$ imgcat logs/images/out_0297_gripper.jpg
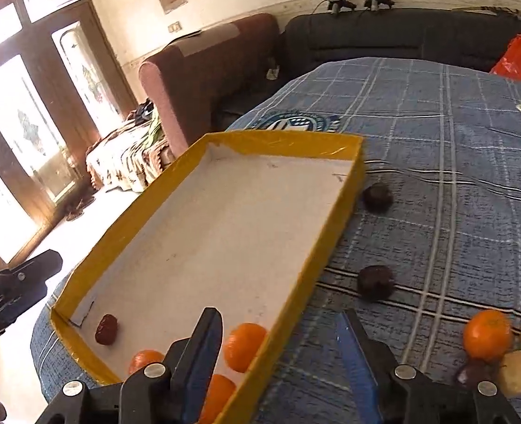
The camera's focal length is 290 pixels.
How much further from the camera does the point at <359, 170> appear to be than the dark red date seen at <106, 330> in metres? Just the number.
0.051
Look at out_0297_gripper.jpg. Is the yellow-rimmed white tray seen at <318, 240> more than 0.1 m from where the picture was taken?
Yes
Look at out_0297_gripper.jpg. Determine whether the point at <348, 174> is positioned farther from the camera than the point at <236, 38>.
No
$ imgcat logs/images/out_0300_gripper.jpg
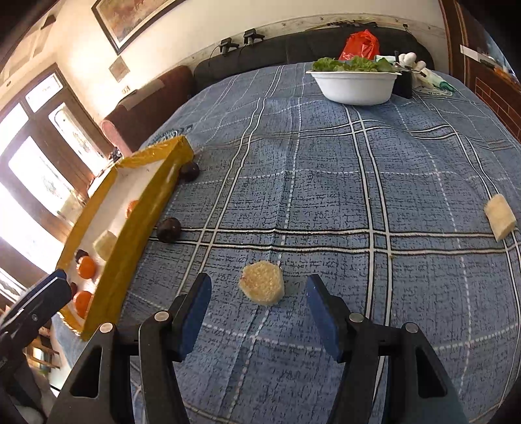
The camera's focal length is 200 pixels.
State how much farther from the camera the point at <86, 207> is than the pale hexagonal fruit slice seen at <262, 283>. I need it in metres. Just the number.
0.171
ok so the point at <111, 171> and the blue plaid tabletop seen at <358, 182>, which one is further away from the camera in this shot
point at <111, 171>
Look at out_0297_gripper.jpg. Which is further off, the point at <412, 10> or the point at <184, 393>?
point at <412, 10>
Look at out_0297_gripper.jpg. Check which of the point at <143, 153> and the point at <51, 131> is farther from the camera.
point at <51, 131>
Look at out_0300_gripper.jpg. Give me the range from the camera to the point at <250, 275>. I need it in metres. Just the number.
0.135
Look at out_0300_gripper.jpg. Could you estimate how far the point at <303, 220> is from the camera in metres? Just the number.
0.166
